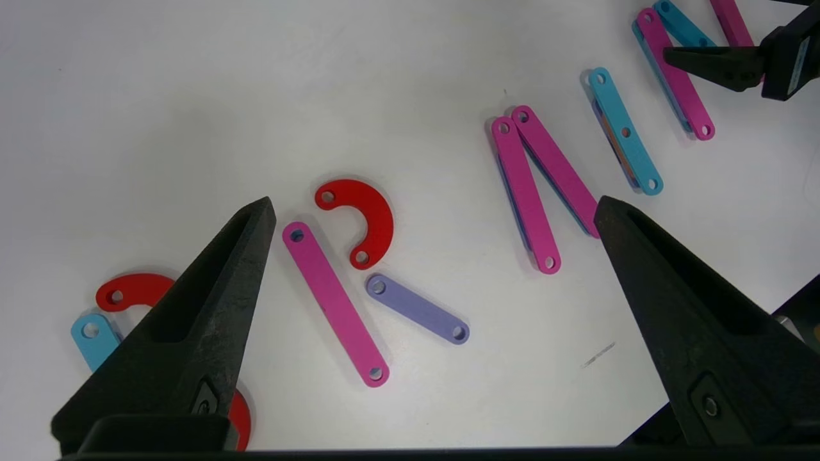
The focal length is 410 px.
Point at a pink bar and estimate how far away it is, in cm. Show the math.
Position in the image: (297, 235)
Edges: (290, 224), (381, 385)
Apparent span = √((381 - 290)² + (385 - 224)²) = 185 px
True span ≈ 13.1 cm
Depth = focal length × true span / apparent span = 410 × 13.1 / 185 = 29.0 cm
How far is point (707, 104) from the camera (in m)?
0.38
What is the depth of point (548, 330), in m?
0.34
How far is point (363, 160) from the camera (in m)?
0.31
